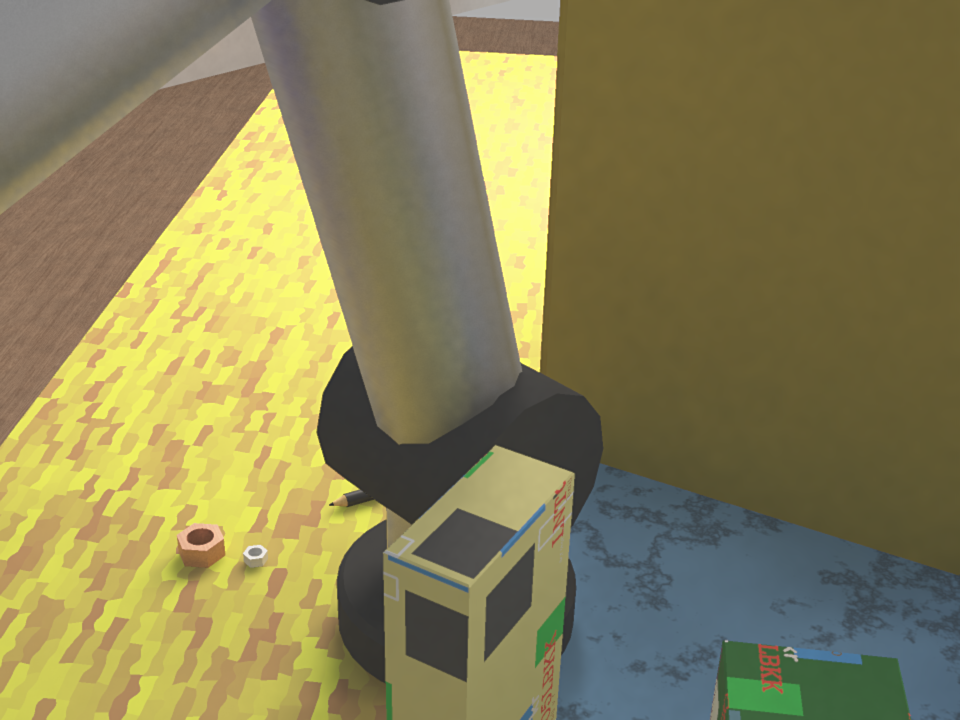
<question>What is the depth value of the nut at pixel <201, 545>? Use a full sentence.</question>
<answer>Seen from the camera, the nut at pixel <201, 545> lies at a depth of 772 mm.</answer>
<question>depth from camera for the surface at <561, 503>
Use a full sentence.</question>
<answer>The surface at <561, 503> lies at roughly 540 mm from the camera.</answer>
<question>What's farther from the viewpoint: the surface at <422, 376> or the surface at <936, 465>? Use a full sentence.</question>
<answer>Out of the surface at <422, 376> and the surface at <936, 465>, the one further from the camera is the surface at <936, 465>.</answer>
